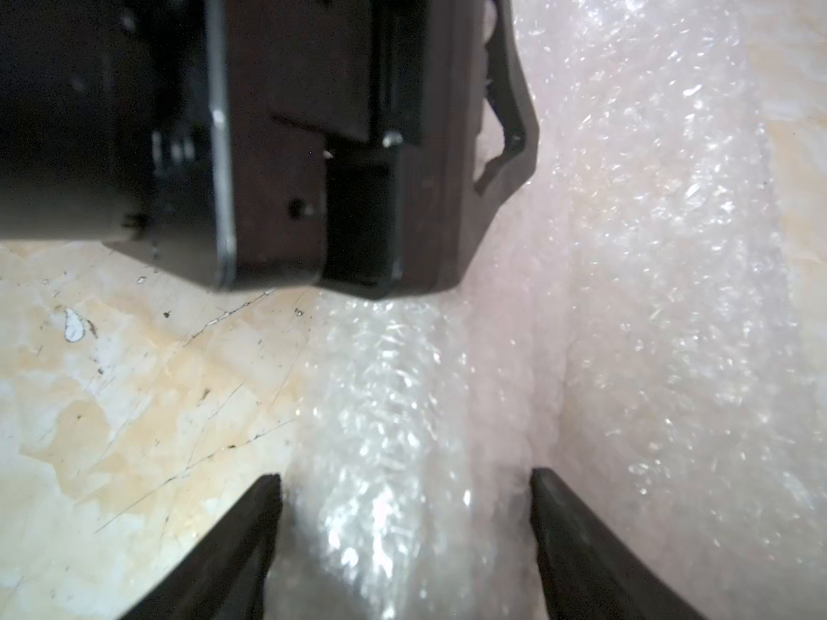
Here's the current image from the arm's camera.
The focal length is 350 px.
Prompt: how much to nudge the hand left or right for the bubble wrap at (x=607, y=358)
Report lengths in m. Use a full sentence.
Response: The arm's lateral step to align the jaws with the bubble wrap at (x=607, y=358) is 0.086 m to the right.

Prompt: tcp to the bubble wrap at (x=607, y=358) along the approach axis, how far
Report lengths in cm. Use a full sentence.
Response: The fingertips would draw even with the bubble wrap at (x=607, y=358) after a forward move of 6.1 cm.

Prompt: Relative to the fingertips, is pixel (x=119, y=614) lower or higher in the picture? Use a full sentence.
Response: In the picture, pixel (x=119, y=614) appears lower than the fingertips.

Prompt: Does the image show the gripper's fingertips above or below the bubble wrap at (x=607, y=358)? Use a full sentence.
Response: The gripper's fingertips appear below the bubble wrap at (x=607, y=358) in the image.

